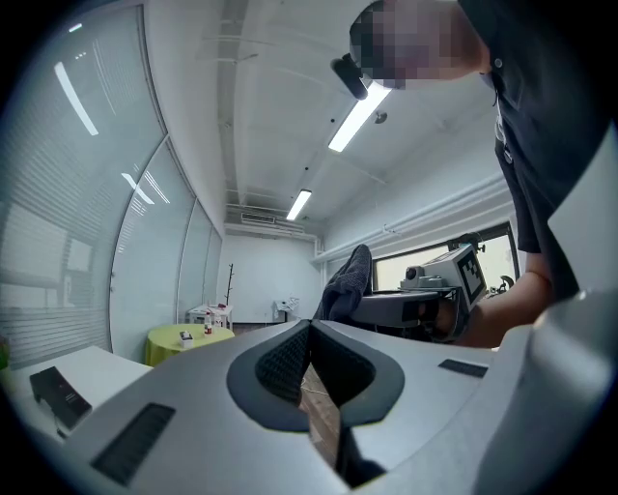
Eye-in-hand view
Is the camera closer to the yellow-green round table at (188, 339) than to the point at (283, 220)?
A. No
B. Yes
B
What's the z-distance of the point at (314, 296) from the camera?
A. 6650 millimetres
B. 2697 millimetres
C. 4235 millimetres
C
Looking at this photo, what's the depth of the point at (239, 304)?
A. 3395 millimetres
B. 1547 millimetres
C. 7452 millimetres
A
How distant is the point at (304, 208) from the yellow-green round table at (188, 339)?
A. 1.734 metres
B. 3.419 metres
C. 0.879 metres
B
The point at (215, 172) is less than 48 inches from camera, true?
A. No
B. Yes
A
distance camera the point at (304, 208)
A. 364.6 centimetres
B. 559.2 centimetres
A
